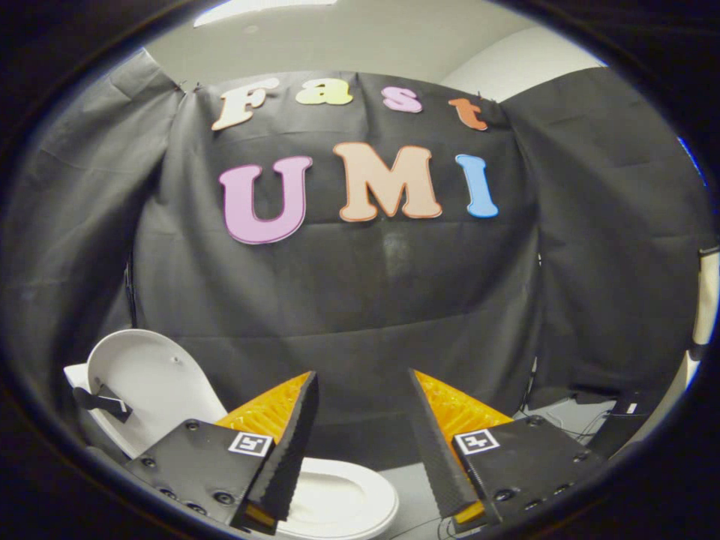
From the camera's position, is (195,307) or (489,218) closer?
(195,307)

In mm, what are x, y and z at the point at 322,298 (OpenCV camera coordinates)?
(-109, 92, 695)

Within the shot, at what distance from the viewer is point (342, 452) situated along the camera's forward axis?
2.041 ft

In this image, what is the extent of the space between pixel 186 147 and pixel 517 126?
156.2 cm

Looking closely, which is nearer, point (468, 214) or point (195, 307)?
point (195, 307)

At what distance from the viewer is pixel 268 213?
691 millimetres

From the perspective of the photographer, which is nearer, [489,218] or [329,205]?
[329,205]

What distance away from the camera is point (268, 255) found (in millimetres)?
684

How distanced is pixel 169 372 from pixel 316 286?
0.484 metres

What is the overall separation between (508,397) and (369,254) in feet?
2.910

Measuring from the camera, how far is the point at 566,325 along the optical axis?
733 millimetres

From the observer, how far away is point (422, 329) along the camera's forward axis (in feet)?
2.418

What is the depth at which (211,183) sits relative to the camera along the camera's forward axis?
2.217 feet

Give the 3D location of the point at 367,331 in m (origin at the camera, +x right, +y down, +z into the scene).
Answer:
(0.023, 0.206, 0.704)

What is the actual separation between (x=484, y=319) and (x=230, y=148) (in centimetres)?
114.0

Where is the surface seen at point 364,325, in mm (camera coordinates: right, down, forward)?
(14, 186, 705)

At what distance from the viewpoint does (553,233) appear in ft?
2.627

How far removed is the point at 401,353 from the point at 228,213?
0.740 metres

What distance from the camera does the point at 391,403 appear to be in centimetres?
68.0

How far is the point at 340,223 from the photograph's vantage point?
709mm

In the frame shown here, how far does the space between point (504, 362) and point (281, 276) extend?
0.866 m
